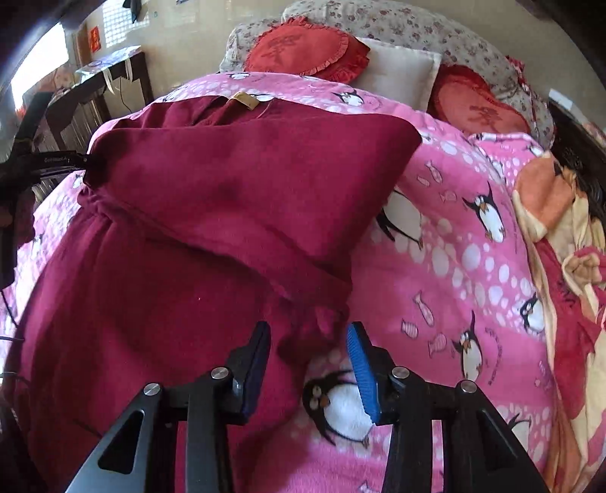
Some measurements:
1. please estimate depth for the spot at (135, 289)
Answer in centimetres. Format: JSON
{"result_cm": 15.5}
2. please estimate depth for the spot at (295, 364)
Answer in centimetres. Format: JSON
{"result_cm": 12.6}
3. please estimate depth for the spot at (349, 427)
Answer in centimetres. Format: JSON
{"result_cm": 11.8}
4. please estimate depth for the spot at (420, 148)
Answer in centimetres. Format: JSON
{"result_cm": 18.3}
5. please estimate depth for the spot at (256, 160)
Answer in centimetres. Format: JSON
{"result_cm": 15.4}
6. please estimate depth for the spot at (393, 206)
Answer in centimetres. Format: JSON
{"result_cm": 15.6}
